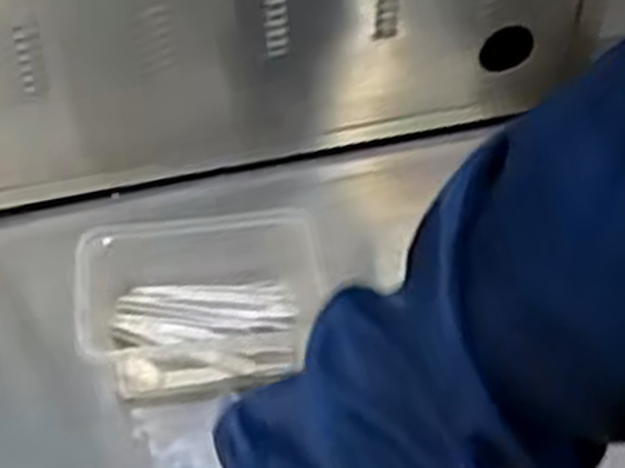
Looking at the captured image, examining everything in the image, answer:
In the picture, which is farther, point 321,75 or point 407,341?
point 321,75

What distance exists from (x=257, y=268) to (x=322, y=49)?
0.174 meters

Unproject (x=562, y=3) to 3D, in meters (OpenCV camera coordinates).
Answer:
(0.193, -0.178, 0.845)

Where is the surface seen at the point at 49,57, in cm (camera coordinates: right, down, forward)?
(-18.4, -12.3, 75.3)

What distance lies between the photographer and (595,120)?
33.6cm

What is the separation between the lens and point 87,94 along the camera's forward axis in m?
0.788

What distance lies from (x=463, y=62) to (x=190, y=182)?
0.238 metres

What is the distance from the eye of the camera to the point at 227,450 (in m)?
0.424

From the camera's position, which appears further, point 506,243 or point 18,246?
point 18,246

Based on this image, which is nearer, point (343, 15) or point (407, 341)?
point (407, 341)

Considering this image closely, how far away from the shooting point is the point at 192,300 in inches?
31.20

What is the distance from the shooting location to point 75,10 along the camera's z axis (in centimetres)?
72.9

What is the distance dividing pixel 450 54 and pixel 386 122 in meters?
0.078

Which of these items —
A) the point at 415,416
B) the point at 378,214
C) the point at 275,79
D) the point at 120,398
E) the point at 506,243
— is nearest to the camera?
the point at 506,243

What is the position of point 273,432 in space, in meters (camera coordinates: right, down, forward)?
(-0.015, 0.075, 0.419)

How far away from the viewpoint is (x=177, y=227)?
77.0cm

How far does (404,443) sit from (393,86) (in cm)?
50.7

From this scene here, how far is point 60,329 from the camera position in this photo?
798 millimetres

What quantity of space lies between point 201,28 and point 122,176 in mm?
146

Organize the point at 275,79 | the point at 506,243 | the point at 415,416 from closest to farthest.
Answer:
1. the point at 506,243
2. the point at 415,416
3. the point at 275,79

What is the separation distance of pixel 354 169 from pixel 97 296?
257 mm

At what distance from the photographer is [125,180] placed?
0.857 metres

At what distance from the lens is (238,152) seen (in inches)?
34.45
